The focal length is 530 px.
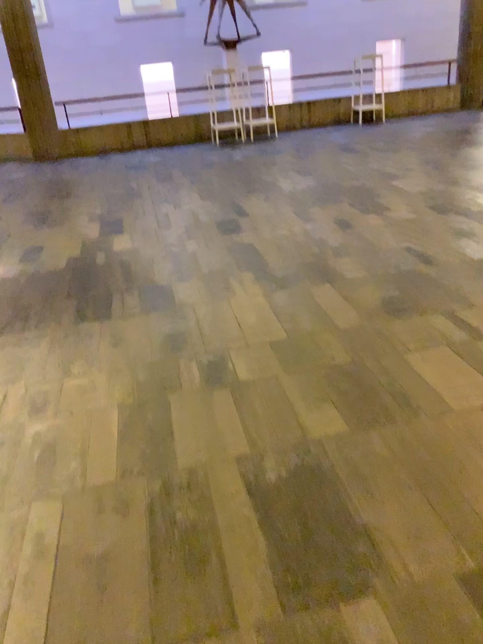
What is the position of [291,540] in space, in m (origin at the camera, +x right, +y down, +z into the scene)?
(0.14, 0.63, 1.48)

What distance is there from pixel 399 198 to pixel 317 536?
12.1 feet

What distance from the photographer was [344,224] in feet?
13.7

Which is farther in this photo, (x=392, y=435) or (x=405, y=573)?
(x=392, y=435)

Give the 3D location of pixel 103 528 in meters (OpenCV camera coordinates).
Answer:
(-0.41, 0.63, 1.58)

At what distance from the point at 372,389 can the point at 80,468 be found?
1.13m

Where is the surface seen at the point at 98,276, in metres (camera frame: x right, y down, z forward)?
(-0.94, -0.25, 3.54)

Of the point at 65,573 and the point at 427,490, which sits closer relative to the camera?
the point at 65,573

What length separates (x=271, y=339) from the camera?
102 inches

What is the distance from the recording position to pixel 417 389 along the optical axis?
6.79 feet

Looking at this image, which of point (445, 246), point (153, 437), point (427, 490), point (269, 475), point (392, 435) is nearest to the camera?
point (427, 490)

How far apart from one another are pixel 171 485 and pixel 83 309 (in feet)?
5.29

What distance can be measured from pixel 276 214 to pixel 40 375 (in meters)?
2.74

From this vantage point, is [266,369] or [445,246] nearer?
[266,369]

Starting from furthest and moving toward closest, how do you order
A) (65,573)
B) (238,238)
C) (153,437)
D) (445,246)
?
(238,238), (445,246), (153,437), (65,573)

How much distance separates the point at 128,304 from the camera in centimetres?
310

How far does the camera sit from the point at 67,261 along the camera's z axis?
12.7 ft

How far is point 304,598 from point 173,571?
0.35m

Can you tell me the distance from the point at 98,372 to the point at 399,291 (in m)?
1.68

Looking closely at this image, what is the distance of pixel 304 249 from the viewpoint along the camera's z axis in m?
3.77

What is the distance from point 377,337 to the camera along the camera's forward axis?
2506 mm

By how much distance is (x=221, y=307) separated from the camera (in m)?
2.99

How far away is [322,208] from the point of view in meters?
4.57
